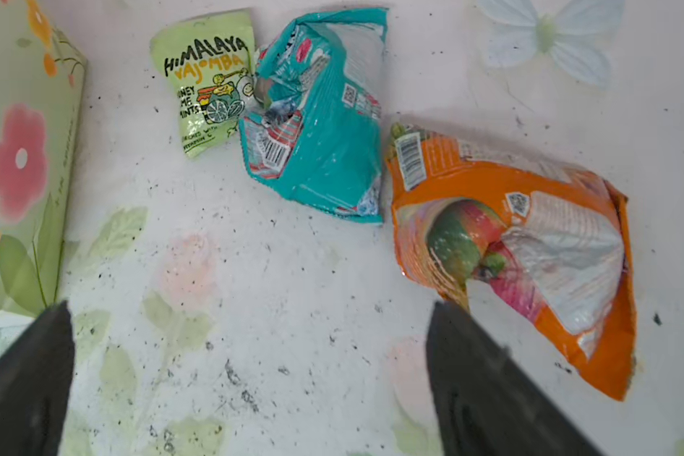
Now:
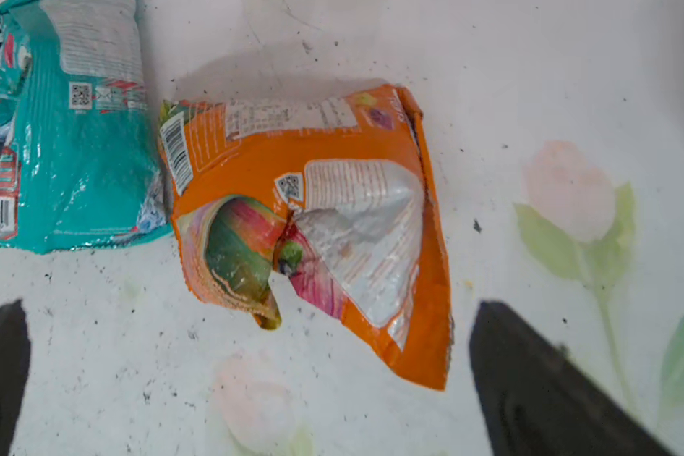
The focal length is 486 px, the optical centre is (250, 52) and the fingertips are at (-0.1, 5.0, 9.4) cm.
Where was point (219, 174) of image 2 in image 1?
[452, 181]
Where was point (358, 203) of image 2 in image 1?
[568, 238]
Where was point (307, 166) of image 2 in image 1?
[533, 193]
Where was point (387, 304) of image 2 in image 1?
[582, 318]
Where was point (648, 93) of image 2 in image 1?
out of view
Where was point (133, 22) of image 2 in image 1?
[380, 59]
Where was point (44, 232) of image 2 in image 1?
[296, 182]
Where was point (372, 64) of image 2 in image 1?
[577, 153]
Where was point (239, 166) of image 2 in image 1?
[471, 178]
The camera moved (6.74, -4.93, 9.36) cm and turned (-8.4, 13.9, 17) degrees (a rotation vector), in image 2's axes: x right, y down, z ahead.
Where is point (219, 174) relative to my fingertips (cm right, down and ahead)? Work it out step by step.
Same point in image 1: (452, 181)
Lens distortion: small
Without the rotation = (452, 181) rotated by (8.4, -13.9, -17) degrees = (339, 59)
Disparity in x = 339 − 219 = 120 px
Pixels from centre = 339 − 250 = 89 px
Depth = (focal length × move right − pixels from centre × move ahead) / disparity = (486 × 6.74 − 89 × 9.36) / 120 = (3275.64 − 833.04) / 120 = 2442.6 / 120 = 20.4 cm
Right of the camera ≈ -1.3 cm
Down from the camera ≈ 4.8 cm
From the fingertips = (right, down, depth) − fingertips = (-1.3, 4.8, 20.4) − (-0.1, 5.0, 9.4) = (-1.2, -0.2, 11.0) cm
Between the fingers? no
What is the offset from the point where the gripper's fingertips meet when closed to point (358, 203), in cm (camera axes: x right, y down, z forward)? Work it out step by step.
Same point in image 1: (568, 238)
Lens distortion: small
Without the rotation = (568, 238) rotated by (8.4, -13.9, -17) degrees = (438, 75)
Disparity in y = 75 − 203 = -128 px
Pixels from centre = 75 − 52 = 23 px
Depth = (focal length × move down − pixels from centre × move ahead) / disparity = (486 × (-4.93) − 23 × 9.36) / (-128) = (-2395.98 − 215.28) / (-128) = -2611.26 / (-128) = 20.4 cm
Right of the camera ≈ 4.6 cm
Down from the camera ≈ 5.9 cm
From the fingertips = (right, down, depth) − fingertips = (4.6, 5.9, 20.4) − (-0.1, 5.0, 9.4) = (4.7, 0.9, 11.0) cm
Between the fingers? no
